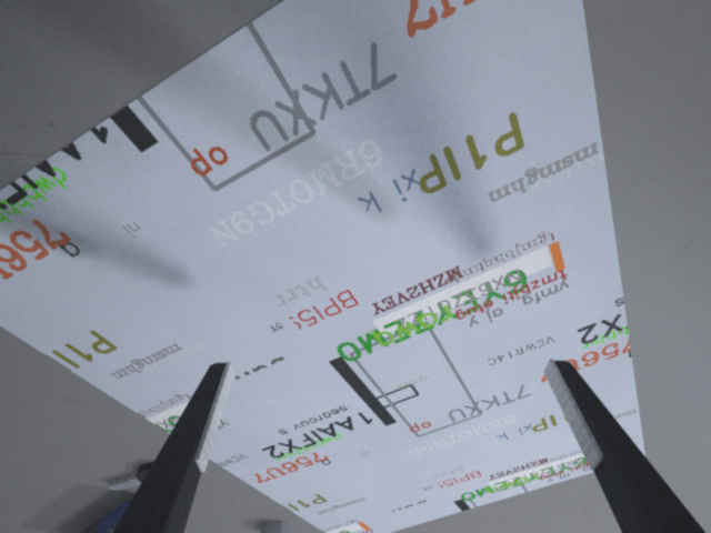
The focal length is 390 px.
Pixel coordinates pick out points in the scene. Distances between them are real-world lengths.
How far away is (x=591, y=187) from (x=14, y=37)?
164mm

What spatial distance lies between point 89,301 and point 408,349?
12.2 cm

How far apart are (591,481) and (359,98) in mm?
283

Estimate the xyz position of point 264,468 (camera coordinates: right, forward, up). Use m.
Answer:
(-0.050, 0.215, -0.110)

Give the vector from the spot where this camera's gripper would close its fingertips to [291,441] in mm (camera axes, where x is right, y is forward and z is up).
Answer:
(-44, 77, -58)

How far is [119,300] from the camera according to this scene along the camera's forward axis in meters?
0.140

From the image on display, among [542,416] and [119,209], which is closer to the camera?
[119,209]

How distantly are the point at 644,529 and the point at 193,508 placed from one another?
0.237 meters

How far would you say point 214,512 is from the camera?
0.241 metres

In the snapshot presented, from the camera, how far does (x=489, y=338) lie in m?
0.167

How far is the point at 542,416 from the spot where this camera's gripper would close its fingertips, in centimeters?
12.8

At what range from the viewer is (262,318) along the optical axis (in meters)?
0.150

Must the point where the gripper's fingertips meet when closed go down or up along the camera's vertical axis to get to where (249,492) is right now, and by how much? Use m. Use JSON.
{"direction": "down", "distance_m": 0.100}

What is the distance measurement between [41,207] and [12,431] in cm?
12.8

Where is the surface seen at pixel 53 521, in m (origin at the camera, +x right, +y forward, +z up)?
(-0.178, 0.232, -0.151)

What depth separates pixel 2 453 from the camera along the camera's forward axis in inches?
7.44

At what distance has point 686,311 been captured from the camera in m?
0.167

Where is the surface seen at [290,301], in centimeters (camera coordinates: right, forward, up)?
(-2.4, 14.7, -1.3)

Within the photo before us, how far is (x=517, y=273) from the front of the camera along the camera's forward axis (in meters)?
0.147

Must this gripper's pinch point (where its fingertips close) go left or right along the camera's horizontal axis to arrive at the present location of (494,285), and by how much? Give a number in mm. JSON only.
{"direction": "right", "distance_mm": 42}

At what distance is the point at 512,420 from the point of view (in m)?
0.206

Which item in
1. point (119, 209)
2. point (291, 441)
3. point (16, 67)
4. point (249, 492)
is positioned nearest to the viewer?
point (16, 67)

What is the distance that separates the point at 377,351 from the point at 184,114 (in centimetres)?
11.2

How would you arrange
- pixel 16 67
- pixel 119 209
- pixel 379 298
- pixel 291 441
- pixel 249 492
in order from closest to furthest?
1. pixel 16 67
2. pixel 119 209
3. pixel 379 298
4. pixel 291 441
5. pixel 249 492

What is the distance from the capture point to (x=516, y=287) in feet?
0.495

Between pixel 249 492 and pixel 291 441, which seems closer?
pixel 291 441
